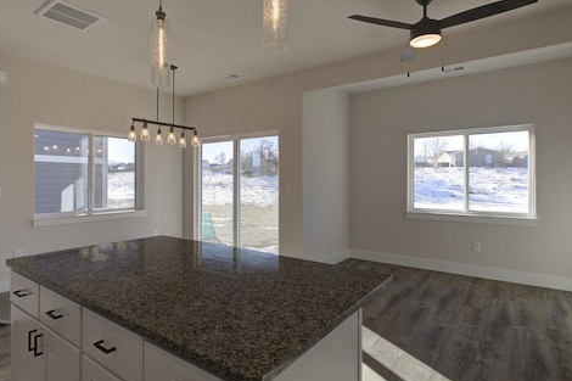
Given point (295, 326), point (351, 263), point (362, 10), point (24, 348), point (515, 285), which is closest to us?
point (295, 326)

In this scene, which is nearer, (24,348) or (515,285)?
(24,348)

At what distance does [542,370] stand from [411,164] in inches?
128

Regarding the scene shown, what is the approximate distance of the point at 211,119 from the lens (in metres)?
5.73

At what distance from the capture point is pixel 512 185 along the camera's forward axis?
463cm

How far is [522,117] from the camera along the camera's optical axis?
4.45m

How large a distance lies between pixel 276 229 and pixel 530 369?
326cm

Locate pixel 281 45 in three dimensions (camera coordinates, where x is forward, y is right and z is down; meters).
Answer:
(1.33, -0.02, -0.58)

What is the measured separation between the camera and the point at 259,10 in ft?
9.69

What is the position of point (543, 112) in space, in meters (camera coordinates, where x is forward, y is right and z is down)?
(4.33, 3.16, -0.97)

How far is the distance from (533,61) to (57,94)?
6.05m

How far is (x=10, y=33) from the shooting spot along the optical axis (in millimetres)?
3175

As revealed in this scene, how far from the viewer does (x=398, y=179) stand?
5347mm

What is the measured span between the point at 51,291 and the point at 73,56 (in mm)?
3558

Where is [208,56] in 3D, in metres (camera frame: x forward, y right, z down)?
(4.01, -0.96, -1.65)

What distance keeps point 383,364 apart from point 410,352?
31 centimetres

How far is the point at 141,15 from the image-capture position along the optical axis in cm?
293

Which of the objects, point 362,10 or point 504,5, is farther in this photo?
point 362,10

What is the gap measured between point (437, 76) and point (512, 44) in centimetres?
142

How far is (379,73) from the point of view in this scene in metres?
4.06

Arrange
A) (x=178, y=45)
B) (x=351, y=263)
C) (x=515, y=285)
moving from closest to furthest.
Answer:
(x=178, y=45)
(x=515, y=285)
(x=351, y=263)

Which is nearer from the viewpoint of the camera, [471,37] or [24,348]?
[24,348]

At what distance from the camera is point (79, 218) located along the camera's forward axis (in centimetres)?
448
